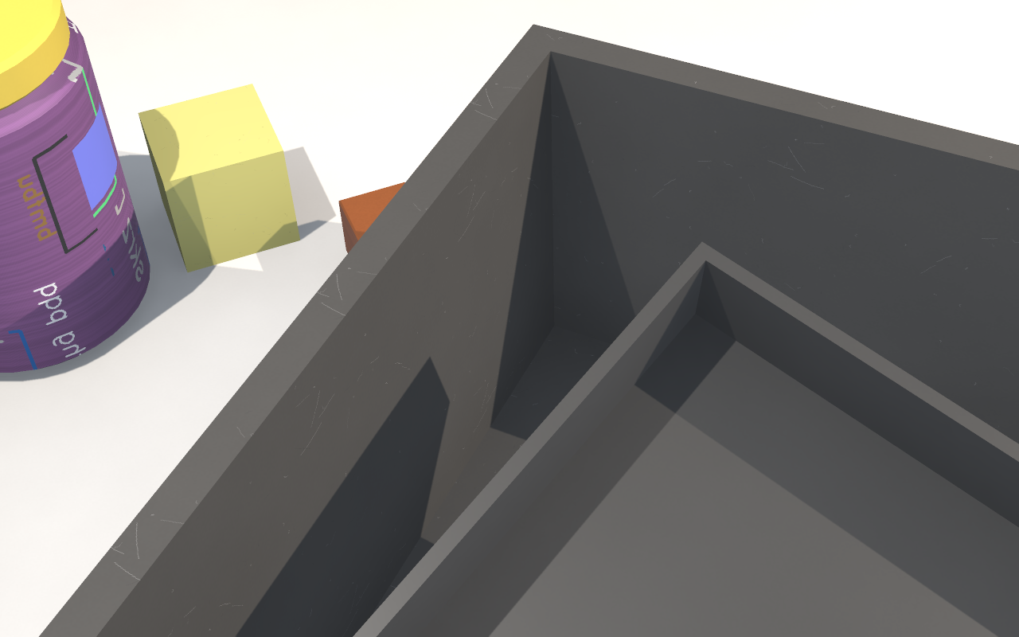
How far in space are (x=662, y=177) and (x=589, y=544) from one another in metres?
0.131

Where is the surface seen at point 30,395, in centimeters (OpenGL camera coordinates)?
(-16.6, -2.7, -49.1)

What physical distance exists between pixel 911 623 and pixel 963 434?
0.154 ft

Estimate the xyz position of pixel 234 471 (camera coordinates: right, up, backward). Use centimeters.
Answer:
(-6.1, -3.4, -31.7)

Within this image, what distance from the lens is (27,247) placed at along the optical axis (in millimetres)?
456

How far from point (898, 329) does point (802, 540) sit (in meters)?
0.106

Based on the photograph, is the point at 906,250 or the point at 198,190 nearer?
the point at 906,250

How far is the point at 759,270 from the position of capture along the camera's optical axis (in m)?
0.440

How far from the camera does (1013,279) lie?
0.399 metres

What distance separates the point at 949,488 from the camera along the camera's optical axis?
1.170ft

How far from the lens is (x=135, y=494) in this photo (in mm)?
460

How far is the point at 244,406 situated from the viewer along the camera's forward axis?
0.325m

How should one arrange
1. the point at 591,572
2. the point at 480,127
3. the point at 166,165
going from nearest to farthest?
the point at 591,572, the point at 480,127, the point at 166,165

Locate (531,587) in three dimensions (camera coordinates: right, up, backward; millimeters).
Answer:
(5, -65, -345)

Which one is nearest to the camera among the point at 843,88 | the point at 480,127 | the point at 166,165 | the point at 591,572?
the point at 591,572

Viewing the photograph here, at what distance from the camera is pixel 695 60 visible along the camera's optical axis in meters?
0.615

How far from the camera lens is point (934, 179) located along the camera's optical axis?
0.388 meters

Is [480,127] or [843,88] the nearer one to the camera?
[480,127]

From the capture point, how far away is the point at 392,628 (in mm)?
318

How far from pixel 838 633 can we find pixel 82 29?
0.461 m

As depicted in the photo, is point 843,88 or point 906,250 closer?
point 906,250

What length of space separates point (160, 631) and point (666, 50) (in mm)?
391

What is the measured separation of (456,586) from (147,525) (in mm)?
78
